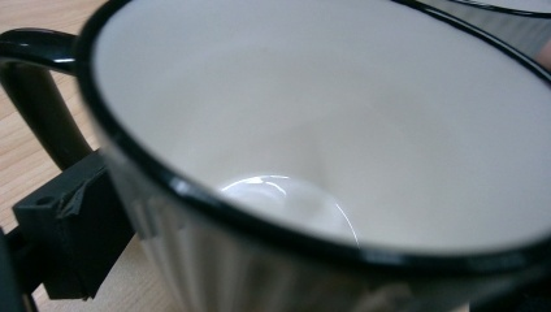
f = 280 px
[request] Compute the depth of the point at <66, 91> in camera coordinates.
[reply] 0.181 m
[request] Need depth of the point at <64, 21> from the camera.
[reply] 0.242 m
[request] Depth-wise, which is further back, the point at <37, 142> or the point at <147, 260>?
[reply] the point at <37, 142>
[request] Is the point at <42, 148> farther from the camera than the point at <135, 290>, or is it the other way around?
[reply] the point at <42, 148>
